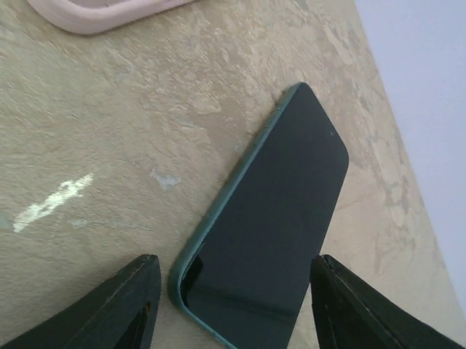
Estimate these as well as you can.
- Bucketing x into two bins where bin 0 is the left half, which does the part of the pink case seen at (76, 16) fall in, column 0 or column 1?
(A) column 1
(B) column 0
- B
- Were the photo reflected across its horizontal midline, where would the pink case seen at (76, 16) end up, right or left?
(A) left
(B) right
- A
